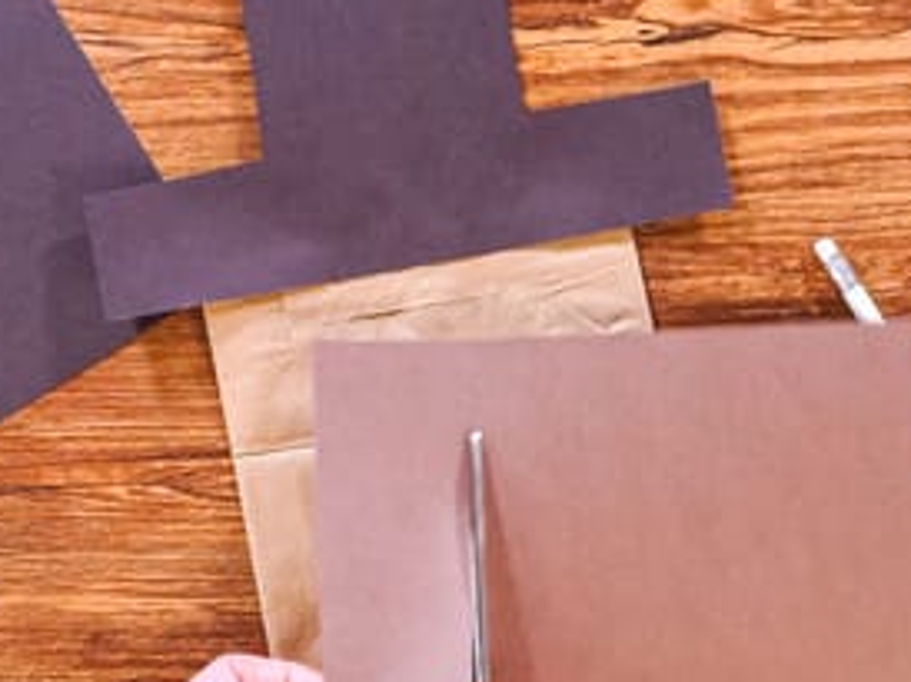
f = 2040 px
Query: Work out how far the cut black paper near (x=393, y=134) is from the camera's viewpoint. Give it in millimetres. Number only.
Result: 750
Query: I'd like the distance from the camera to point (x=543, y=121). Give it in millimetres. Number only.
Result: 753
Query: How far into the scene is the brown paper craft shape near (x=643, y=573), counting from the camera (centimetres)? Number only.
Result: 73.5
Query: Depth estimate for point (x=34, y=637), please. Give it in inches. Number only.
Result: 30.0
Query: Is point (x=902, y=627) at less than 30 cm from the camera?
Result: No.
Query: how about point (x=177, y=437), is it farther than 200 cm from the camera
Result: No.
